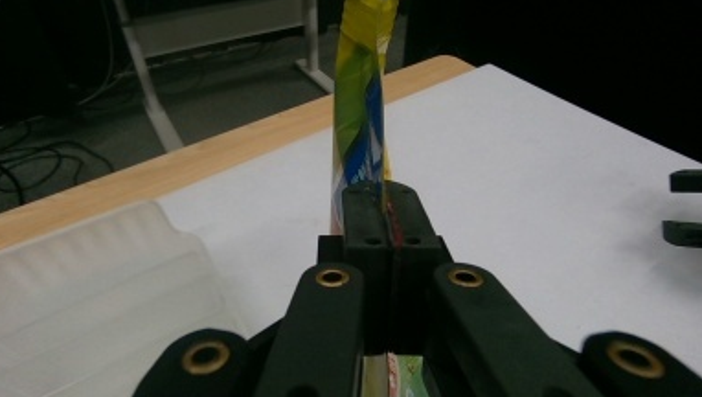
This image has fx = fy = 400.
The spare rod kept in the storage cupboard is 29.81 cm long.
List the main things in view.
Black gripper, colourful packet, translucent tray, white-topped table, dark cables
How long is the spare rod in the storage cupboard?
29.81 cm
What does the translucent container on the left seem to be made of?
Clear plastic
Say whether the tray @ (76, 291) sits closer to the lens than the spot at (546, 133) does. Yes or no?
yes
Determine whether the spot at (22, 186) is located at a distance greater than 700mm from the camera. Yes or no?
yes
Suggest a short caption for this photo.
Robot gripper holding a colourful packet
